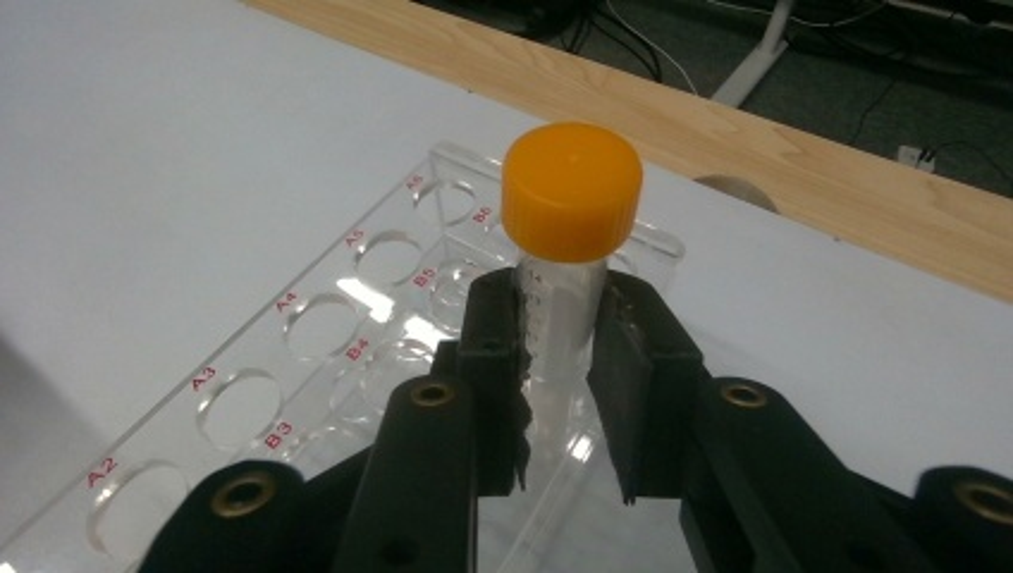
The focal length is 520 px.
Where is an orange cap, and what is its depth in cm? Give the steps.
Position in the image: (572, 163)
Edge pixels: (502, 192), (639, 192)
Apparent span = 639 - 502 = 137 px
True span ~ 1.6 cm
Distance = focal length * true span / apparent span = 520 * 1.6 / 137 = 6.1 cm
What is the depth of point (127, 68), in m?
0.323
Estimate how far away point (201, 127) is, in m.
0.285
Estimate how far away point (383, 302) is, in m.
0.127
